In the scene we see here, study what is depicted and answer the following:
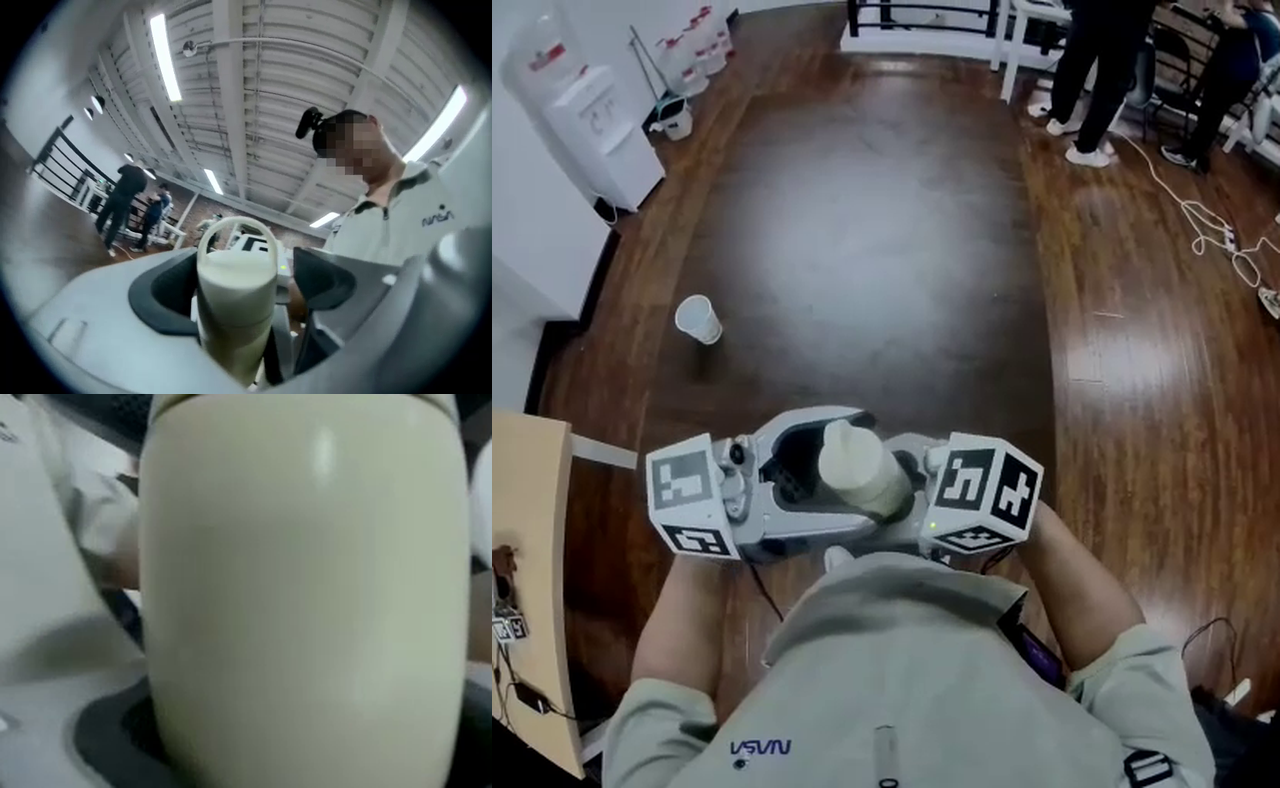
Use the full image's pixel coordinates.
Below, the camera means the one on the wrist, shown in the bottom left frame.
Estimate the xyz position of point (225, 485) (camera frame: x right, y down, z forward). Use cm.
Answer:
(-0.4, -1.9, 4.9)

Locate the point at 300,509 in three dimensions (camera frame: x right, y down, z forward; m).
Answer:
(0.009, -0.014, 0.046)

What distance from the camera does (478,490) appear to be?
110.0 centimetres

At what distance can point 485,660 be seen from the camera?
1.079 ft

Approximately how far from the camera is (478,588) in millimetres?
451

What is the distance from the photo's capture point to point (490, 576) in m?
0.453

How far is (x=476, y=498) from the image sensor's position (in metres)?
1.124

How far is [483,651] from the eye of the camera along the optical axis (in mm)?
342

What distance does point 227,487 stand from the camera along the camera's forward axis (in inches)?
1.93

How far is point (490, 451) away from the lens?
0.963m

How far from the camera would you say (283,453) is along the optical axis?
44mm
